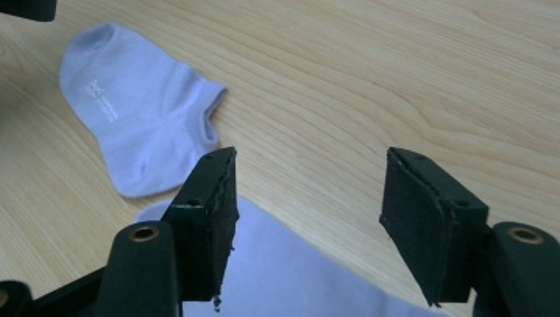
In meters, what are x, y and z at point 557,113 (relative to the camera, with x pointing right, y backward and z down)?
(0.159, -0.191, -0.026)

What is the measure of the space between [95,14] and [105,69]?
0.333 ft

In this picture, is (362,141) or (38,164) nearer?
(362,141)

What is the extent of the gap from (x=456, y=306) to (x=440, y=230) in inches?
4.02

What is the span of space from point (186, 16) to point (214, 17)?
0.091 ft

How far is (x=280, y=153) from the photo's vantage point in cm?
20.7

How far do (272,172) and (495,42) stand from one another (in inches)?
6.86

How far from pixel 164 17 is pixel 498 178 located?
286mm

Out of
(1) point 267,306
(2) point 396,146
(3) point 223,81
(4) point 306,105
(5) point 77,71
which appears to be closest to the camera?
(1) point 267,306

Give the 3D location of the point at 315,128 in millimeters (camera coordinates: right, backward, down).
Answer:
(23, -212, -19)

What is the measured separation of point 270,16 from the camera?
10.94 inches

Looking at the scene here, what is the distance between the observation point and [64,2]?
346 millimetres

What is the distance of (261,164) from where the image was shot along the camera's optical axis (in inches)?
8.08

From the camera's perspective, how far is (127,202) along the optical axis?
0.21 metres

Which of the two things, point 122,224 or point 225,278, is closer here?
point 225,278

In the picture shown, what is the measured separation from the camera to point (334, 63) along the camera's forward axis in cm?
23.8

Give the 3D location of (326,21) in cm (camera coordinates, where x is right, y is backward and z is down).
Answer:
(3.7, -26.4, -10.8)

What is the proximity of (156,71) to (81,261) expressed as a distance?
13.8 cm

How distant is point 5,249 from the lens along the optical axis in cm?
20.4

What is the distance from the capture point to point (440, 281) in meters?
0.07

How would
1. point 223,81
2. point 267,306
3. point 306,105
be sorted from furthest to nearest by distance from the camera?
1. point 223,81
2. point 306,105
3. point 267,306

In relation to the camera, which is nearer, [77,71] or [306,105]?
[306,105]

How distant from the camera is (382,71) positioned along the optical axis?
22.8cm
